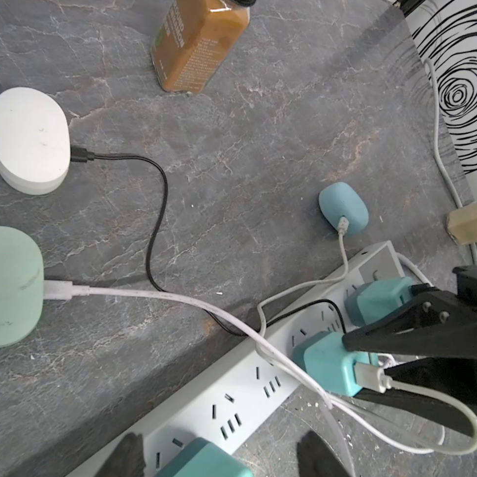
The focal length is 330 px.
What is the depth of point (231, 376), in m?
0.226
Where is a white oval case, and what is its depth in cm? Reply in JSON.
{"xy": [31, 140], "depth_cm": 19.4}
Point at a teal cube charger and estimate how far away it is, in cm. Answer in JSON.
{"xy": [324, 363], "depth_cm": 24.3}
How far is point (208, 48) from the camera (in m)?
0.253
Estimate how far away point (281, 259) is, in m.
0.316
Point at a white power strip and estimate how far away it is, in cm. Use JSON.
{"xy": [213, 419], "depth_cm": 21.1}
